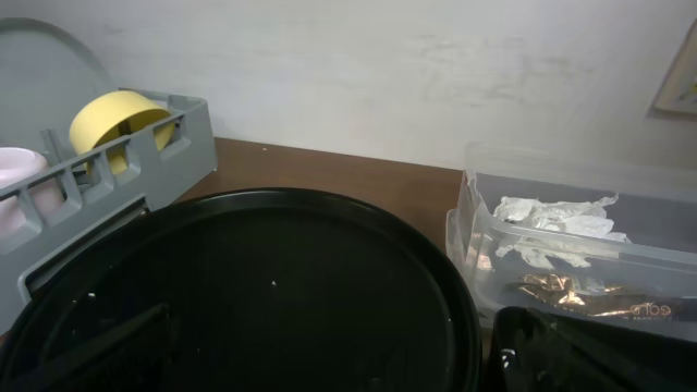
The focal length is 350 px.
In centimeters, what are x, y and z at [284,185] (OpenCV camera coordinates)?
(-8.9, -1.4, 51.9)

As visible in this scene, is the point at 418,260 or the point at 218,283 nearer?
the point at 218,283

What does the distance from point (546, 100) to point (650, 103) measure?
0.141m

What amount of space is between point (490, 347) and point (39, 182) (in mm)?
394

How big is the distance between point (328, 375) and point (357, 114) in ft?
1.402

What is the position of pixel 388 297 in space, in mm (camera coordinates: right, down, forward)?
(40, 96, 330)

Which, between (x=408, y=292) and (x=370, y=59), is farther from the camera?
(x=370, y=59)

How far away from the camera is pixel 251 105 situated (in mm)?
617

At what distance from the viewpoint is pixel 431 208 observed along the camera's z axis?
492mm

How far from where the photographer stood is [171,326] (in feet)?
0.305

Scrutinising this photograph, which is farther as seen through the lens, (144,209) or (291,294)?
(144,209)

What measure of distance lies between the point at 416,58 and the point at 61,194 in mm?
473

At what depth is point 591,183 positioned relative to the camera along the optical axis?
16.06 inches

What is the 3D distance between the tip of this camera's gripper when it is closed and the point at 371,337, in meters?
0.214

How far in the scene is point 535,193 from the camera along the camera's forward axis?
42.4 centimetres

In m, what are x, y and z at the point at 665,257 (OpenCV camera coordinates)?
(0.232, 0.045, 0.253)

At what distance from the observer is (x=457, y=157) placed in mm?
595

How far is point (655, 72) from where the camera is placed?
1.593 ft

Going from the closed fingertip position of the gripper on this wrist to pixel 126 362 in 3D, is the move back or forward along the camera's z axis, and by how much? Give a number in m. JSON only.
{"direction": "back", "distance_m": 0.021}

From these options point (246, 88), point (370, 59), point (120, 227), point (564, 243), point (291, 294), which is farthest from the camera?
point (246, 88)

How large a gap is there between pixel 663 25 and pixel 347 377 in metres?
0.582

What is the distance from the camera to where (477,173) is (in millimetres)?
427

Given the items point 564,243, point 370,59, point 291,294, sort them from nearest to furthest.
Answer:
point 564,243 < point 291,294 < point 370,59

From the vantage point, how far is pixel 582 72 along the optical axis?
50.2 centimetres

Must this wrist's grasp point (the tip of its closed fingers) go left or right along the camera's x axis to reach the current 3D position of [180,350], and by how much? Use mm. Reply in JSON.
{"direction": "left", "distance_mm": 127}

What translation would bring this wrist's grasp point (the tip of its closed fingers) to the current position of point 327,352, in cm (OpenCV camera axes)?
(-1.4, 8.9, 18.2)

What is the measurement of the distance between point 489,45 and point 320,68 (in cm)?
25.5
